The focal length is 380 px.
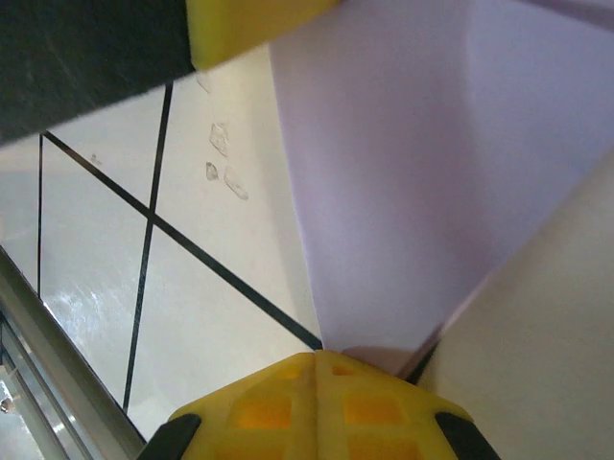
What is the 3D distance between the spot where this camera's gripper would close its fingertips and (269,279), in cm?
2.7

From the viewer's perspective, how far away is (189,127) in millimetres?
114

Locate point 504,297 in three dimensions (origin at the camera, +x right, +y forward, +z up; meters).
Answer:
(0.035, 0.067, -0.011)

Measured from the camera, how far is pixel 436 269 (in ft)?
0.24

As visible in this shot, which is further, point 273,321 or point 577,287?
point 273,321

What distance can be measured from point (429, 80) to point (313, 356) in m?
0.06

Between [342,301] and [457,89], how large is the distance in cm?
5.0

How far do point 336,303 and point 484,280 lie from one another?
3.4 cm

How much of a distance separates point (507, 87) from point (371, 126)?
0.084 ft

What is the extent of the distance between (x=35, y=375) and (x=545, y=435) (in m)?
0.29

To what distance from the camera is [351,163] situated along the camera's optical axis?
0.270 feet

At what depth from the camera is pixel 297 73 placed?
8.7cm

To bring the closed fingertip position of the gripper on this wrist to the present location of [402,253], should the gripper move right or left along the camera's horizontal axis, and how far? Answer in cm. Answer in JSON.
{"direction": "right", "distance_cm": 1.8}

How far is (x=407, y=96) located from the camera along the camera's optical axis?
0.07m

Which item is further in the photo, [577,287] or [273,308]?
[273,308]

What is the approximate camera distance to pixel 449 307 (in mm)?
74

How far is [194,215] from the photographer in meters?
0.12

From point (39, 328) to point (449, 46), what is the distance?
277 millimetres

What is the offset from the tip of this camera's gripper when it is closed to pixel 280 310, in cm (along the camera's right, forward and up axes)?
(-0.9, 0.8, 1.4)

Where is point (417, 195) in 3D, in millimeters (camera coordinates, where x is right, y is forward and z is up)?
(22, 74, 8)

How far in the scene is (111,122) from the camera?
5.56 inches

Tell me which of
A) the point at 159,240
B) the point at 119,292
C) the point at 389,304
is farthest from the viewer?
the point at 119,292

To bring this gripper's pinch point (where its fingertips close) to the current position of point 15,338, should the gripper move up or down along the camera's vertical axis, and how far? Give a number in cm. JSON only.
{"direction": "down", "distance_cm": 4.0}

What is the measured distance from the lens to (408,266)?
0.08 m

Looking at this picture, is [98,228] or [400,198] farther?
[98,228]

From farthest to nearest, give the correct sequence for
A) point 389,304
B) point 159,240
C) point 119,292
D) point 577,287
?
point 119,292 → point 159,240 → point 389,304 → point 577,287

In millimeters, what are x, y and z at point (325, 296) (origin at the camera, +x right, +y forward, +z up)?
(5, 92, -15)
